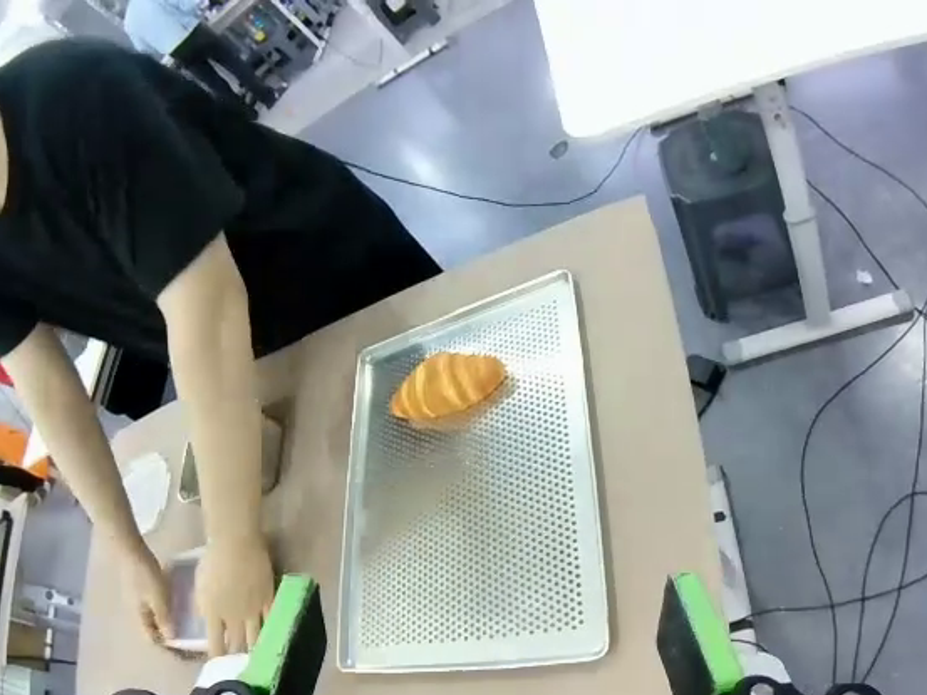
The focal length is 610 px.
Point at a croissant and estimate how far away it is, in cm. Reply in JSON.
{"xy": [446, 384], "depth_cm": 63.2}
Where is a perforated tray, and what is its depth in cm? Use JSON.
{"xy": [473, 568], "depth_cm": 57.8}
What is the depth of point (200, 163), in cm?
53.4
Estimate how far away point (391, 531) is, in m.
0.65
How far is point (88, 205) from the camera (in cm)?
49.6
